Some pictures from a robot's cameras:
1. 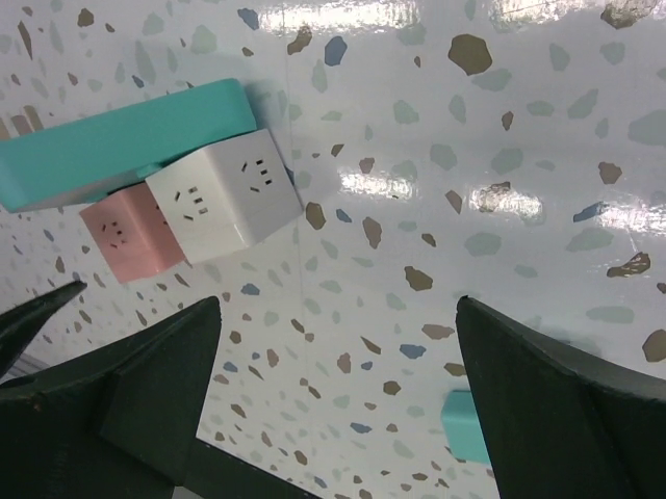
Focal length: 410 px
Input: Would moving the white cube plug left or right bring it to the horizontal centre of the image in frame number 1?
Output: right
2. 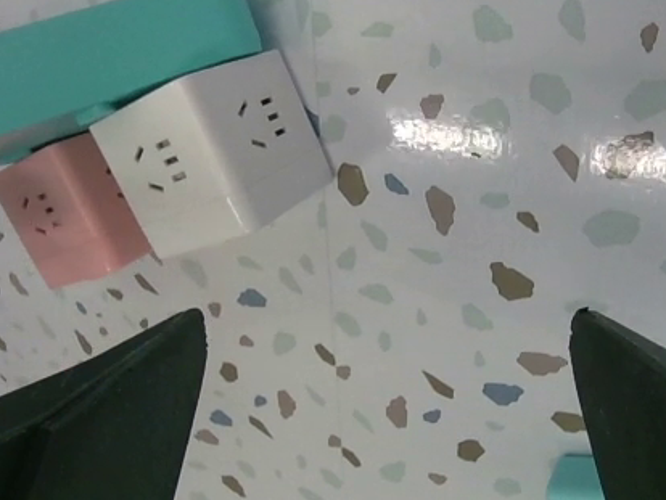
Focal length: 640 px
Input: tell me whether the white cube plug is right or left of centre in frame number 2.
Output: left
